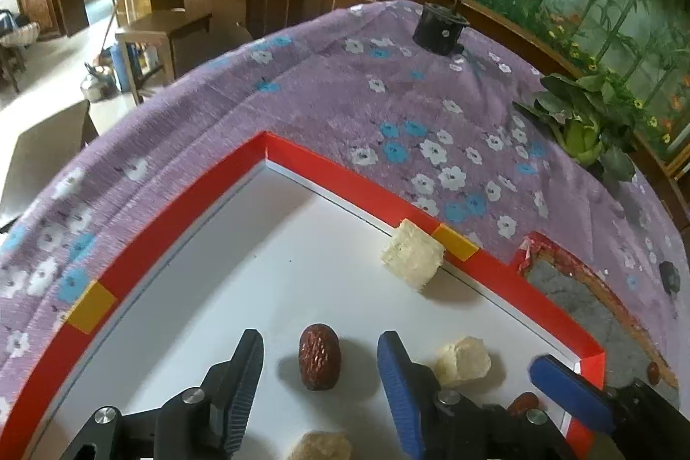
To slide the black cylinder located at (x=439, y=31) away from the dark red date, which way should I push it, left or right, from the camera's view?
right

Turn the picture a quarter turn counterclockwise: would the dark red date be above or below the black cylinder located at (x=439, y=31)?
below

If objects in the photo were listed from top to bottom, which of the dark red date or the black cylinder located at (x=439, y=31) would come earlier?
the black cylinder

